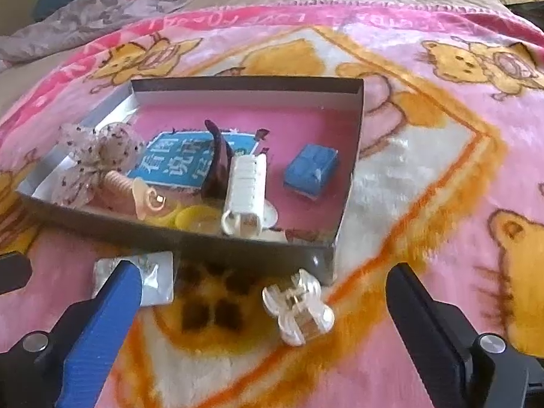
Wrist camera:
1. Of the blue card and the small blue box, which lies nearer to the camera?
small blue box
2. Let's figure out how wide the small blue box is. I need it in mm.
33
